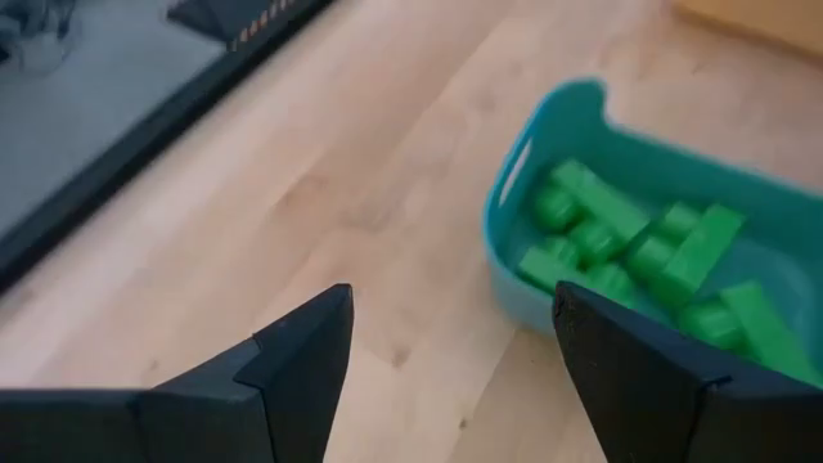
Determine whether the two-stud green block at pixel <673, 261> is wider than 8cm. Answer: Nope
